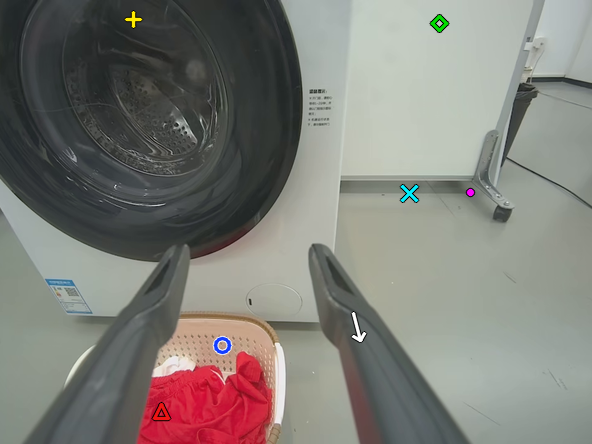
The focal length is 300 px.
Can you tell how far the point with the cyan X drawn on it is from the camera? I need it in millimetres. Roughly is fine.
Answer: 1187 millimetres
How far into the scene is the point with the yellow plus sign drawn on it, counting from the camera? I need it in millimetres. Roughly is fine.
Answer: 380 millimetres
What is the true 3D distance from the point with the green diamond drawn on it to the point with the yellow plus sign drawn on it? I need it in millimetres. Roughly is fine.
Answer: 822 millimetres
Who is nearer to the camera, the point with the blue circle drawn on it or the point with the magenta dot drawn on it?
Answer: the point with the blue circle drawn on it
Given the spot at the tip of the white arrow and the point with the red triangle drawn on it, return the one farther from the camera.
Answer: the point with the red triangle drawn on it
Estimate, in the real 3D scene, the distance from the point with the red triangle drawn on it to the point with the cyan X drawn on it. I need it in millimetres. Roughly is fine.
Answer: 1055 millimetres
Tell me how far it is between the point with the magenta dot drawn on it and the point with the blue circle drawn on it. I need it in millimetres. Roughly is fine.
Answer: 1060 millimetres
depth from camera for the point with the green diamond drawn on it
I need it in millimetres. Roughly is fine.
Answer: 890 millimetres
